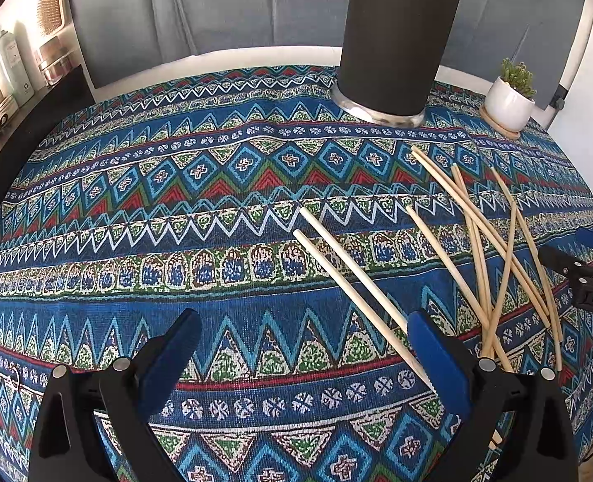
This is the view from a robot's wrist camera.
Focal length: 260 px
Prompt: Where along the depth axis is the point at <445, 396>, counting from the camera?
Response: 6.4 centimeters.

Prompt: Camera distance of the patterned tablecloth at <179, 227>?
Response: 16.2 centimeters.

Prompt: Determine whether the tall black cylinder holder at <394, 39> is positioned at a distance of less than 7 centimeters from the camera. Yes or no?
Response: No.

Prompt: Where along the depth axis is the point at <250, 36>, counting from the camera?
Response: 33.4 centimeters.

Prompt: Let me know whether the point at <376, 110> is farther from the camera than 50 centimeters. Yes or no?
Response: No.

